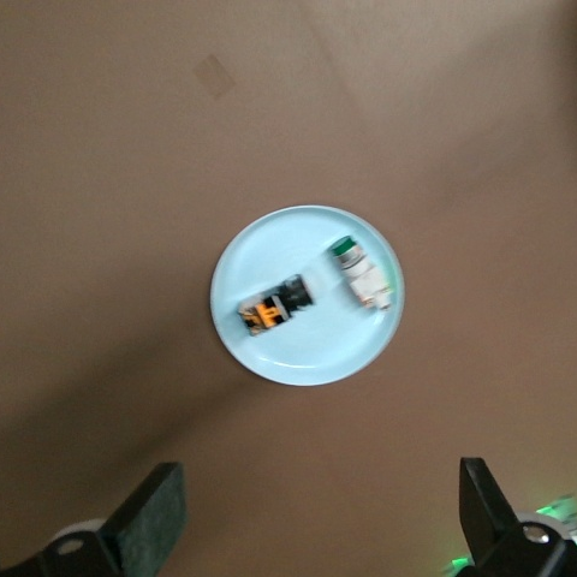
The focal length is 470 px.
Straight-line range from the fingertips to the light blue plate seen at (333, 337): 324 millimetres.
